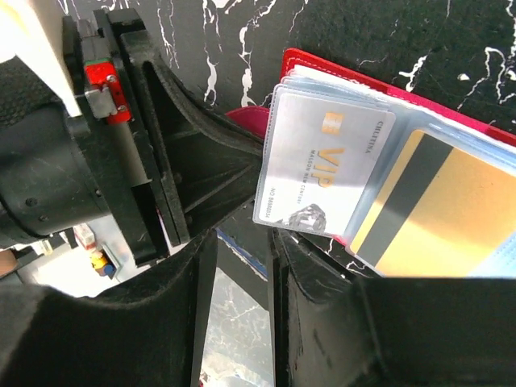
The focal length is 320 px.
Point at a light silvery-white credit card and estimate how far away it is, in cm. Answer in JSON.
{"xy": [325, 141], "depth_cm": 15.9}
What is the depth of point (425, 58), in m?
0.131
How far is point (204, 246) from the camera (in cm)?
11.3
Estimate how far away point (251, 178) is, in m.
0.180
